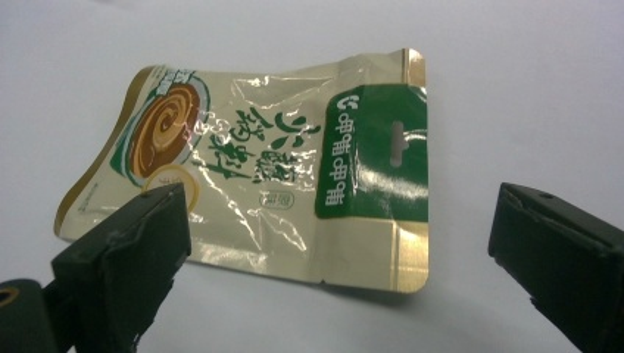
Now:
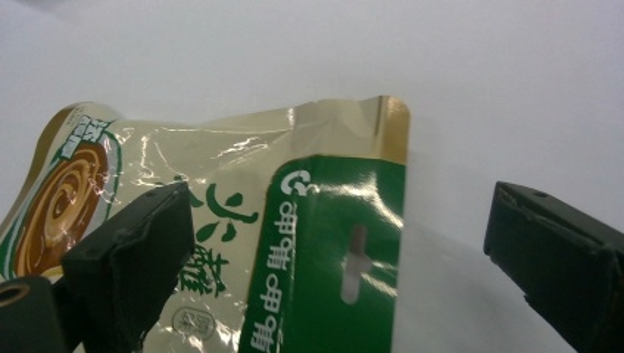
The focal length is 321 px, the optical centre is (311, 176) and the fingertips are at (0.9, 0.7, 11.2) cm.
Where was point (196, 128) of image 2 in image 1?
[262, 76]
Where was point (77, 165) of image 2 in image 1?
[174, 98]
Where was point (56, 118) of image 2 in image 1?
[140, 74]
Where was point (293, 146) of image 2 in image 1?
[341, 84]
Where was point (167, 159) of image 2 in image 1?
[243, 94]
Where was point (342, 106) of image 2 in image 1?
[375, 57]
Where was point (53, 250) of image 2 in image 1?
[164, 154]
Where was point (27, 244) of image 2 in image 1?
[138, 153]
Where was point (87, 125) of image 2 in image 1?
[176, 73]
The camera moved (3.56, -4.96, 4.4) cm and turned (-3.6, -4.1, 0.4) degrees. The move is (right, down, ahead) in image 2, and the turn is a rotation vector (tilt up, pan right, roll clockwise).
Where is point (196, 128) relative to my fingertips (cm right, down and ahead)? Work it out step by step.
In image 1: (262, 76)
Lens distortion: small
Without the rotation = (262, 76) rotated by (3.6, 4.1, -0.4) degrees = (284, 55)
Parallax in x = 284 − 196 = 88 px
Pixels from centre = 284 − 311 = -27 px
Depth = (focal length × move right − pixels from centre × move ahead) / parallax = (321 × 3.56 − (-27) × 4.4) / 88 = (1142.76 − (-118.8)) / 88 = 1261.56 / 88 = 14.3 cm
Right of the camera = (x − centre x) × depth / focal length = (196 − 311) × 14.3 / 321 = -5.1 cm
Down from the camera = (y − centre y) × depth / focal length = (128 − 176) × 14.3 / 321 = -2.1 cm
From the fingertips = (right, down, depth) − fingertips = (-5.1, -2.1, 14.3) − (0.9, 0.7, 11.2) = (-6.0, -2.8, 3.1) cm
Between the fingers? no
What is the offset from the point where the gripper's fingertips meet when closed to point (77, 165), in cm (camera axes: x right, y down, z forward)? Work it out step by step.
In image 1: (174, 98)
Lens distortion: small
Without the rotation = (174, 98) rotated by (3.6, 4.1, -0.4) degrees = (198, 80)
Parallax in x = 198 − 77 = 121 px
Pixels from centre = 198 − 311 = -113 px
Depth = (focal length × move right − pixels from centre × move ahead) / parallax = (321 × 3.56 − (-113) × 4.4) / 121 = (1142.76 − (-497.2)) / 121 = 1639.96 / 121 = 13.6 cm
Right of the camera = (x − centre x) × depth / focal length = (77 − 311) × 13.6 / 321 = -9.9 cm
Down from the camera = (y − centre y) × depth / focal length = (165 − 176) × 13.6 / 321 = -0.5 cm
From the fingertips = (right, down, depth) − fingertips = (-9.9, -0.5, 13.6) − (0.9, 0.7, 11.2) = (-10.8, -1.2, 2.4) cm
Between the fingers? no
